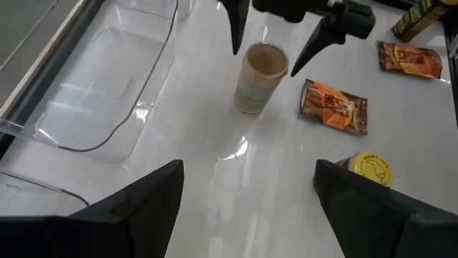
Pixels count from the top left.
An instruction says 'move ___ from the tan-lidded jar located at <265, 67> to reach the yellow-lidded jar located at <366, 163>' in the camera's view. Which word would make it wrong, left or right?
Left

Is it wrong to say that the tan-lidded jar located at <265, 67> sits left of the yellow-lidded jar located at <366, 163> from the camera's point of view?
No

